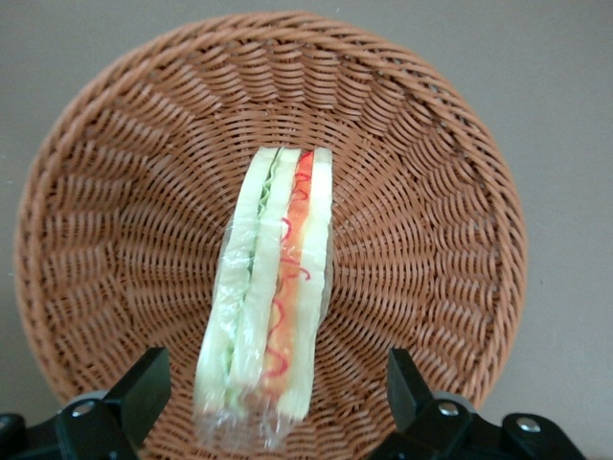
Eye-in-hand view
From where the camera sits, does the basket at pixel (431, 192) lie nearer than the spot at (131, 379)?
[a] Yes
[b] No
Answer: b
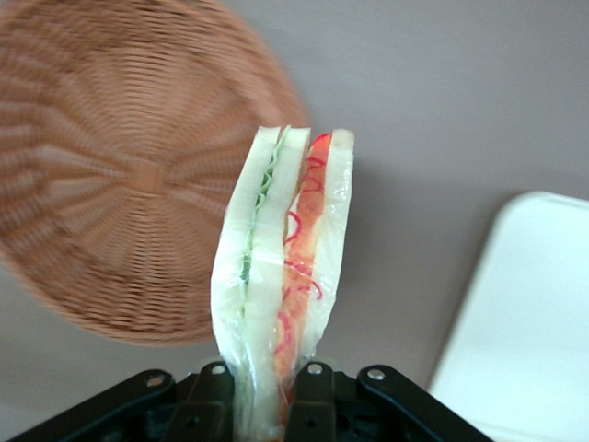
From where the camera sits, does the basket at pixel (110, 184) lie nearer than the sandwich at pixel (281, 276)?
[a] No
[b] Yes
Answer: a
